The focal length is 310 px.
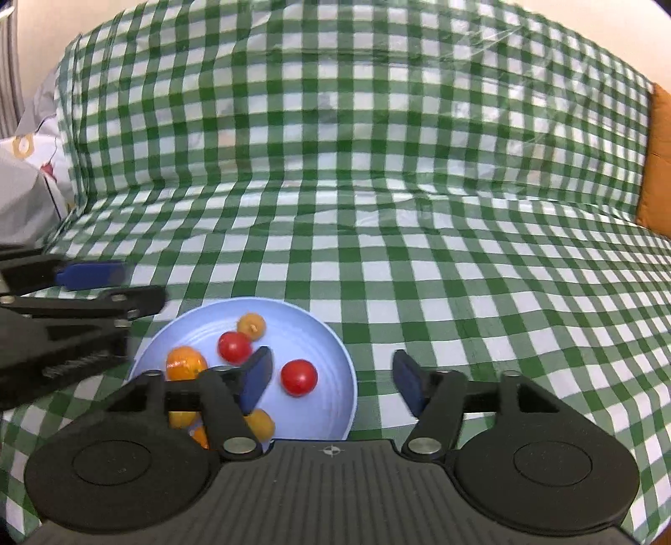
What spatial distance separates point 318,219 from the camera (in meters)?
0.464

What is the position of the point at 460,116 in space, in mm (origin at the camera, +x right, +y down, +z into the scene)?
(240, -309, 498)

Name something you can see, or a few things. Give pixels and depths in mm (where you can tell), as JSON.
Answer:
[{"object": "green checked cloth", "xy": [378, 210], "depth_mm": 481}, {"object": "light blue plate", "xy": [331, 348], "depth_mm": 279}, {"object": "grey patterned pillow", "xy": [25, 180]}]

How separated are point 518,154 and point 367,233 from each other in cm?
39.1

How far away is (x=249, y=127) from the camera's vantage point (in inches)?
20.19

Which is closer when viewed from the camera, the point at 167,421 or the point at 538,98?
the point at 167,421

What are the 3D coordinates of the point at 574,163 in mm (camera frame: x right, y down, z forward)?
(549, -268, 518)

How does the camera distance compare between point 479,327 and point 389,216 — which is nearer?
point 479,327

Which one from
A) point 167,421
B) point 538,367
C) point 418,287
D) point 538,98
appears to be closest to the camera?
point 167,421

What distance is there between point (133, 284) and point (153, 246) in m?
0.078

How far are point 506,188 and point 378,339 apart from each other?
0.474 metres

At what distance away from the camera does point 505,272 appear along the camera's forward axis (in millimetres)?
383

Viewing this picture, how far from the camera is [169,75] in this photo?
1.432 feet

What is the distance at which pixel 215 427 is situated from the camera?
0.205ft

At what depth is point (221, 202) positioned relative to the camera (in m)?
0.501

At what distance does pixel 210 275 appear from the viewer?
1.235 ft

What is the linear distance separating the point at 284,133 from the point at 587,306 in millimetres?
578

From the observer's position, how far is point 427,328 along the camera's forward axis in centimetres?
32.6
